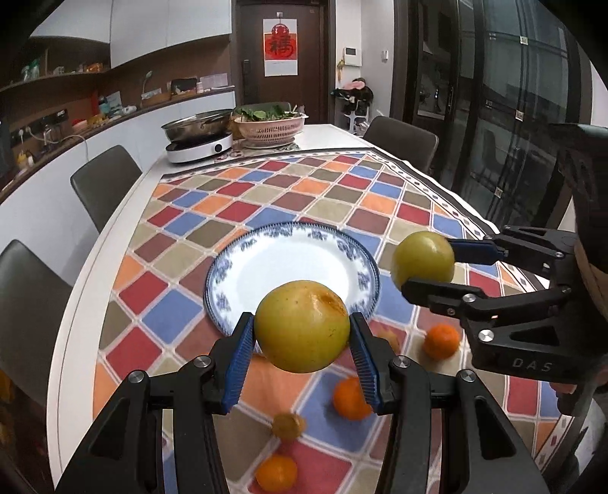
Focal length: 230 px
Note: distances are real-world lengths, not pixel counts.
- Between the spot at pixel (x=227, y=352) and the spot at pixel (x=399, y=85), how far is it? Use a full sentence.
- The spot at pixel (x=227, y=352) lies at a distance from the spot at pixel (x=399, y=85) of about 210.9 cm.
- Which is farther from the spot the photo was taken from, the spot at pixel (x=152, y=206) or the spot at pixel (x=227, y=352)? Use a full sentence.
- Checking the spot at pixel (x=152, y=206) against the spot at pixel (x=227, y=352), the farther from the camera turns out to be the spot at pixel (x=152, y=206).
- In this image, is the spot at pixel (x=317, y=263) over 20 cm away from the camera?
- yes
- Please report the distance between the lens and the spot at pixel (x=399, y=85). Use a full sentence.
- The image puts the spot at pixel (x=399, y=85) at a depth of 138.6 cm.
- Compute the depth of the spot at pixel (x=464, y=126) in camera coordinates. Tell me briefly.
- The depth of the spot at pixel (x=464, y=126) is 107.8 cm.
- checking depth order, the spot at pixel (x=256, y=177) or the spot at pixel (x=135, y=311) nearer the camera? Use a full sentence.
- Of the spot at pixel (x=256, y=177) and the spot at pixel (x=135, y=311), the lower depth value goes to the spot at pixel (x=135, y=311).
